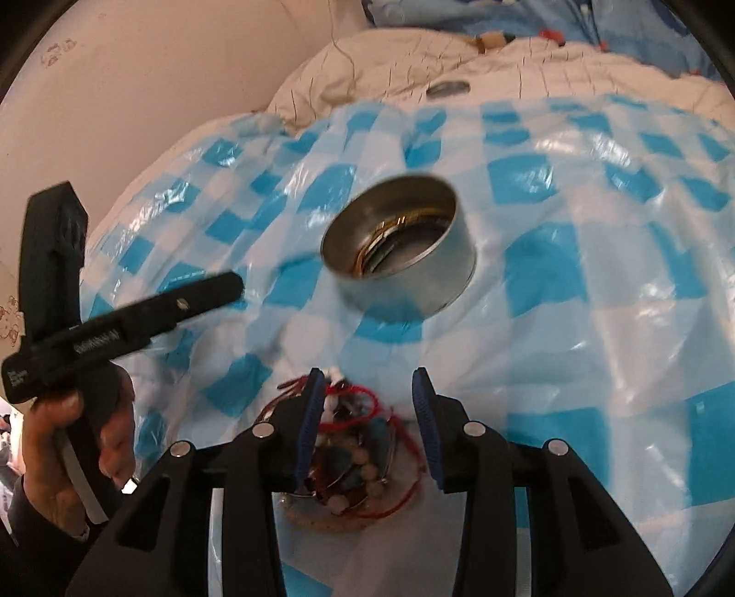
Give me the direct distance from pixel (392, 373) to pixel (449, 414).
Options: 42 millimetres | 22 millimetres | 81 millimetres
81 millimetres
Depth of pixel (504, 90) minus depth of pixel (551, 427)?
Options: 479 millimetres | 279 millimetres | 825 millimetres | 162 millimetres
279 millimetres
Please tell me the depth of pixel (259, 462) as seen from the camera.
Options: 17 millimetres | 65 millimetres | 33 millimetres
65 millimetres
Pixel (192, 198) — depth?
Options: 197 millimetres | 344 millimetres
344 millimetres
For this image, is pixel (134, 291) less than 550 millimetres away from the camera?
Options: No | Yes
Yes
Camera distance of pixel (449, 414)?
Options: 455 millimetres | 262 millimetres | 151 millimetres | 87 millimetres
87 millimetres
